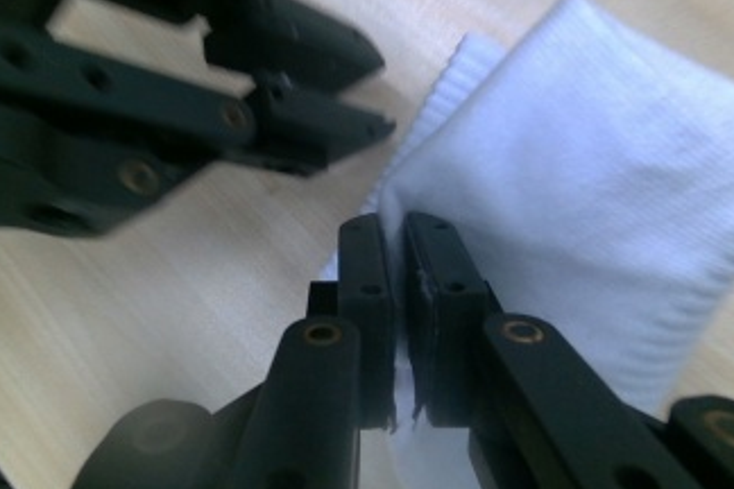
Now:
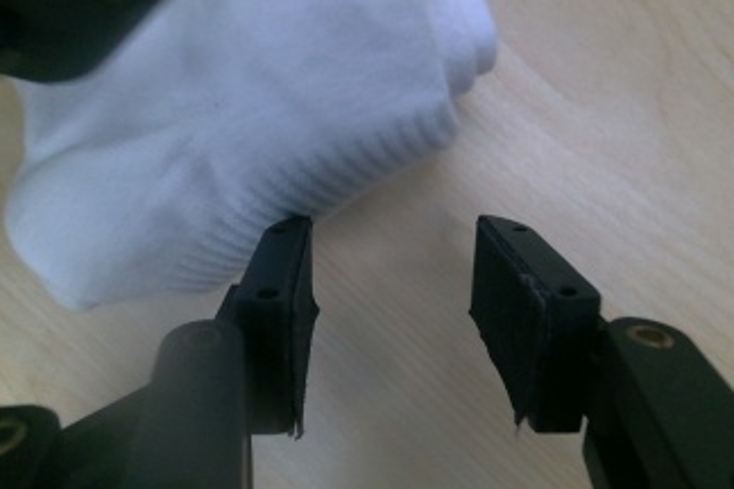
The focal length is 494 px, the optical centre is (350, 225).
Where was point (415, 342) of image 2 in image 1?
hidden
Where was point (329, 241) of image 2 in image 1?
hidden
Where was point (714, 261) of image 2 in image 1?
out of view
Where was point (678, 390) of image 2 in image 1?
on the gripper
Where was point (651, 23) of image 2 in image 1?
out of view
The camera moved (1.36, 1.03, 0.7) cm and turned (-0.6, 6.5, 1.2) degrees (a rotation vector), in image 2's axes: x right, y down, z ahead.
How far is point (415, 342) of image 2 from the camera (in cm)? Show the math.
Match in image 1: hidden, so can't triangulate
Depth by eye ~ 13.1 cm
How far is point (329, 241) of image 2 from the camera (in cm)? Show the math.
Match in image 1: hidden, so can't triangulate
Depth by eye ~ 13.3 cm
